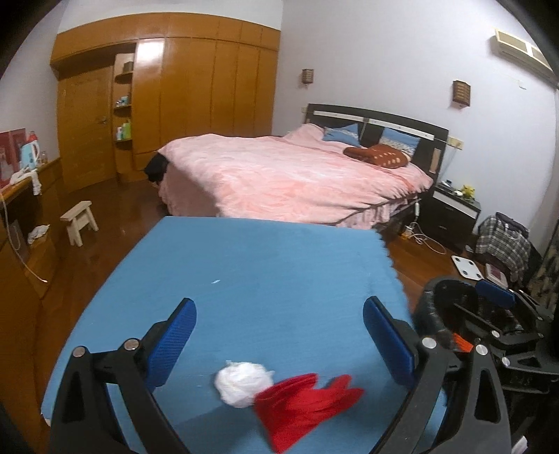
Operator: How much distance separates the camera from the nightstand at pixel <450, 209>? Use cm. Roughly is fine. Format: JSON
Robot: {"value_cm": 139}
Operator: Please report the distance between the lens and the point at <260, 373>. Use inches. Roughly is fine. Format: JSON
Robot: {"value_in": 8}
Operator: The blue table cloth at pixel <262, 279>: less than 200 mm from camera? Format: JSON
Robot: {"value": false}
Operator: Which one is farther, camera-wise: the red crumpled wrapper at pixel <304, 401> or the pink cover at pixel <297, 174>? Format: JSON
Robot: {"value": "pink cover"}
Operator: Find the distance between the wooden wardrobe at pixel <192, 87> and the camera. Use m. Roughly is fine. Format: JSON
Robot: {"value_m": 2.25}
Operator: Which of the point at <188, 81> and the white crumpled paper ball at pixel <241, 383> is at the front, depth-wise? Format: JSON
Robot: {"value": "white crumpled paper ball at pixel <241, 383>"}
